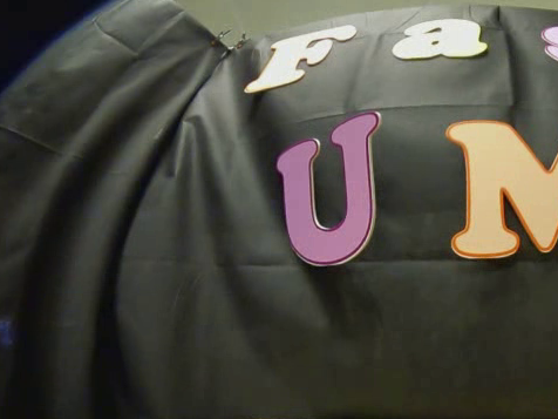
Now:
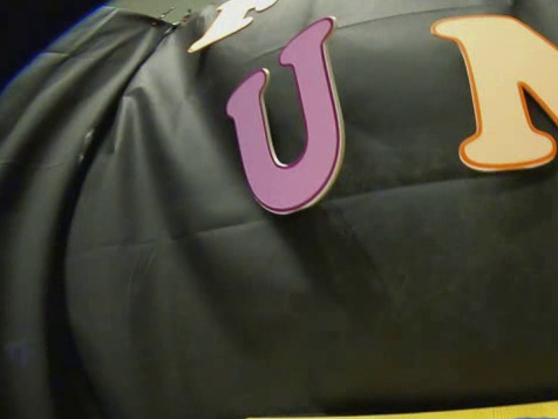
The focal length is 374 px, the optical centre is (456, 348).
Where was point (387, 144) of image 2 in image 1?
[401, 226]
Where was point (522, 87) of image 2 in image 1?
[503, 192]
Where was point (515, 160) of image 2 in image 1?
[489, 251]
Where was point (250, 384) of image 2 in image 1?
[265, 393]
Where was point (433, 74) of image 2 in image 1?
[443, 170]
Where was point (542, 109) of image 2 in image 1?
[514, 211]
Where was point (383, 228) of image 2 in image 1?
[391, 289]
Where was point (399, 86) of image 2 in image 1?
[417, 180]
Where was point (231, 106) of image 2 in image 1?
[281, 163]
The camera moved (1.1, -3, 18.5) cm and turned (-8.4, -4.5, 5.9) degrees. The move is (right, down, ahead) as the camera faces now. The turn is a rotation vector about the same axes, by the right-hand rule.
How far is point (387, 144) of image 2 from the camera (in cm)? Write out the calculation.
In image 1: (401, 226)
Lens distortion: too large to triangulate
Depth by eye ≈ 40.8 cm
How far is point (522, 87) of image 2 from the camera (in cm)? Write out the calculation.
In image 1: (503, 192)
Lens distortion: too large to triangulate
Depth by eye ≈ 35.0 cm
